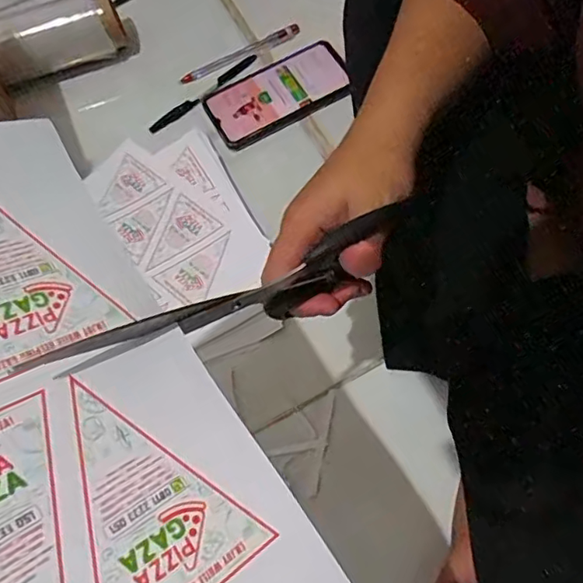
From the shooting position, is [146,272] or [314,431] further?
[146,272]

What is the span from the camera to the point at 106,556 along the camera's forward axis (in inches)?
6.67

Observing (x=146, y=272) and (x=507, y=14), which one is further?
(x=146, y=272)

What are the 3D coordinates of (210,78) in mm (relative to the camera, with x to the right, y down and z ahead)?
(-91, -244, 621)

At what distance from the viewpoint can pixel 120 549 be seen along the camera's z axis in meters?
0.17

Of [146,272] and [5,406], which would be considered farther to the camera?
[146,272]

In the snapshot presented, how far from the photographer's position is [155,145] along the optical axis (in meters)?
0.60

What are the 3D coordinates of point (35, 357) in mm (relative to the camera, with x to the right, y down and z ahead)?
(-86, 22, 189)

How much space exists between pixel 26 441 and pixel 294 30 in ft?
1.94

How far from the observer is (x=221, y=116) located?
59.5 cm

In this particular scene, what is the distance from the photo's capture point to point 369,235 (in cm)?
25.6

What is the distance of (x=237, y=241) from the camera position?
53.3cm

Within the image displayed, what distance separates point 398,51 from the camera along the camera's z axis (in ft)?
1.02

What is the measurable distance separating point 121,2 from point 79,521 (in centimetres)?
67.6

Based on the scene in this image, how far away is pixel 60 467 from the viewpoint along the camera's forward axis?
176 mm

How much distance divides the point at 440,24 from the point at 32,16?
1.639 feet

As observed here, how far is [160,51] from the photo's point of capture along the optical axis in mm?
696

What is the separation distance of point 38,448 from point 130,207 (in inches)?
16.60

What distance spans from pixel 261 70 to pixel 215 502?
0.54m

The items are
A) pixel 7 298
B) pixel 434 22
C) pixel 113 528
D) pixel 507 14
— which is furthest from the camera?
pixel 507 14

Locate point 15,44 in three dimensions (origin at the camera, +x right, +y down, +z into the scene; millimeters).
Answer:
(-300, -270, 604)

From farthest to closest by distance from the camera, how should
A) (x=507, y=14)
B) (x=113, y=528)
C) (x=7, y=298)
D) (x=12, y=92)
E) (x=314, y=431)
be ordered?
(x=12, y=92) > (x=314, y=431) > (x=507, y=14) > (x=7, y=298) > (x=113, y=528)
